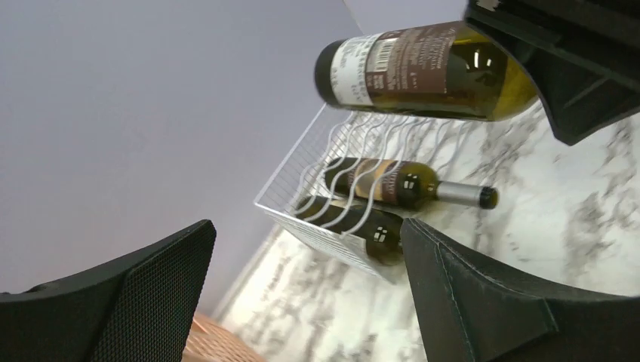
the wine bottle seen at x=379, y=231 depth value (millimeters): 433
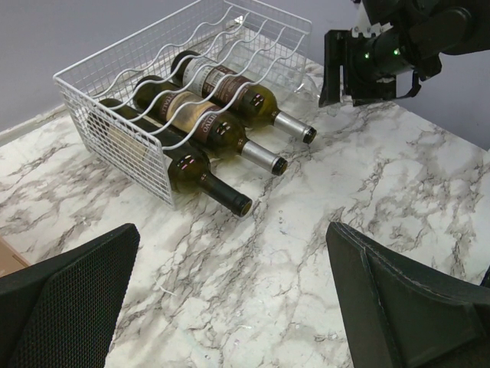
the wine bottle seen at x=191, y=178 depth value (millimeters): 461
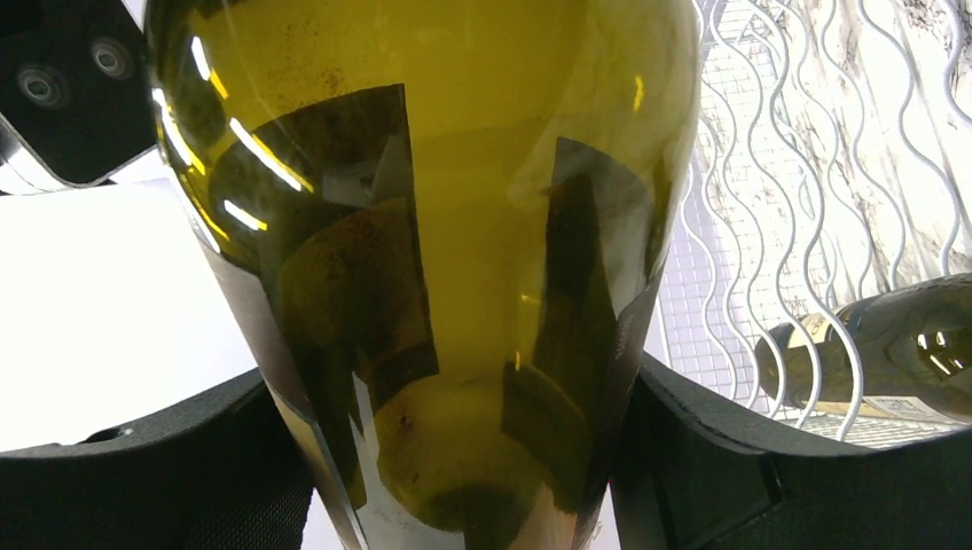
the bottle seen at x=426, y=151 depth value (millimeters): 48
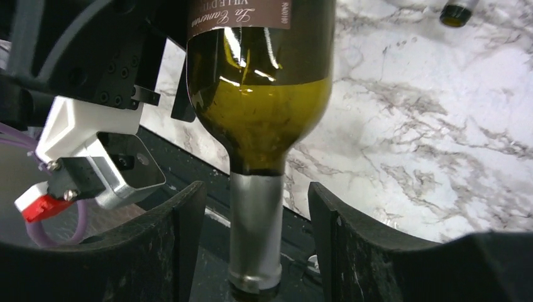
the bottle seen at x=461, y=15 depth value (millimeters): 279
